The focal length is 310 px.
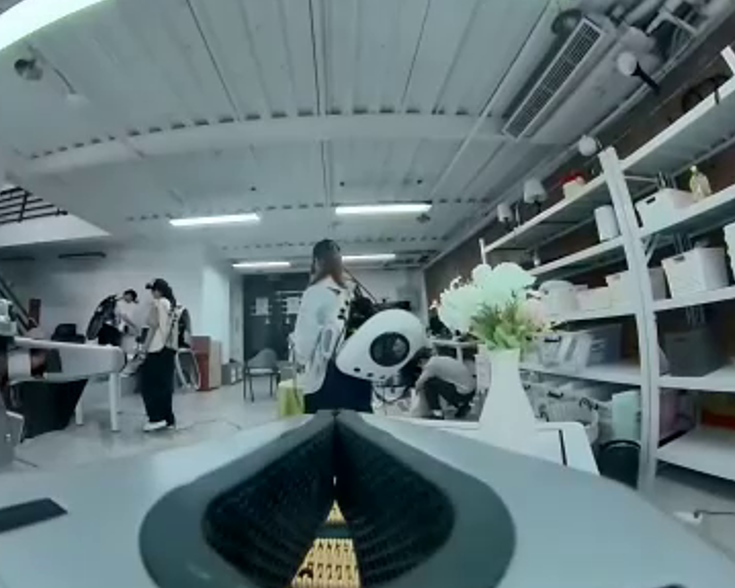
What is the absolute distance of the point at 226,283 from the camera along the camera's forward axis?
190.92 inches

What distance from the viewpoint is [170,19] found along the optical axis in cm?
126.7

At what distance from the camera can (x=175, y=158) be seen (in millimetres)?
2790

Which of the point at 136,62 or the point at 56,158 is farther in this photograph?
the point at 56,158

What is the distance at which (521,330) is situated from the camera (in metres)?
0.49

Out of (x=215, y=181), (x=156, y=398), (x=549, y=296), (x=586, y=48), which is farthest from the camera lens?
(x=215, y=181)

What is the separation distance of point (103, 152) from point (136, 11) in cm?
173.4

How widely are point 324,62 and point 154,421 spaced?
3829 millimetres

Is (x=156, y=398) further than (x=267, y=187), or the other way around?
(x=267, y=187)

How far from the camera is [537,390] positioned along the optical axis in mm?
2478

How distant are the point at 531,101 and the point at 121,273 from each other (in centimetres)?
599.3

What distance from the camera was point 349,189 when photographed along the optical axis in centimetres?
404.8

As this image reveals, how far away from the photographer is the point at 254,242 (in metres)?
4.90

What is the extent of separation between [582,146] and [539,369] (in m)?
1.79

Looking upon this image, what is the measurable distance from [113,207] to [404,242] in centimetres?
481.2

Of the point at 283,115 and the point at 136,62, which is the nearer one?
the point at 136,62

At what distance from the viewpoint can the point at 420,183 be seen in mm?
3993

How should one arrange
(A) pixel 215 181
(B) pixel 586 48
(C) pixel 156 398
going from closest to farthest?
(B) pixel 586 48, (C) pixel 156 398, (A) pixel 215 181

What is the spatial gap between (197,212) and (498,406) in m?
4.90

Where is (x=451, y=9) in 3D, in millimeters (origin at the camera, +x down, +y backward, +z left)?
(-1785, -1476, -588)

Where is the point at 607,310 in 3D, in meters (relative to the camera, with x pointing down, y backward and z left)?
(0.142, -1.864, -1.636)

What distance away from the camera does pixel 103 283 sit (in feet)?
13.41

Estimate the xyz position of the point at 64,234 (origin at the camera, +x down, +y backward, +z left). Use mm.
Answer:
(-885, -3708, 5081)
